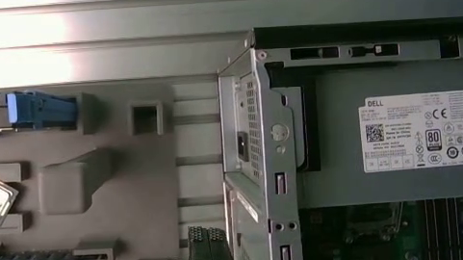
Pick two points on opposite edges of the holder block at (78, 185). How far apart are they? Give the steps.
Real span ≈ 3.1 cm
Endpoints: (70, 159), (87, 209)
Span in pixels = √((87 − 70)² + (209 − 159)²) = 53 px
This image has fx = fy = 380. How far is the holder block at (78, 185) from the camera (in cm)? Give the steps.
Distance = focal length × real span / span in pixels = 380 × 3.1 / 53 = 22.2 cm
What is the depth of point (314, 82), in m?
0.206
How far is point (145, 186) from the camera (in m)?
0.366
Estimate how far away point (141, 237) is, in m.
0.363
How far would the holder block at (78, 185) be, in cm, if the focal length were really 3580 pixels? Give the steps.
Distance = focal length × real span / span in pixels = 3580 × 3.1 / 53 = 209.4 cm
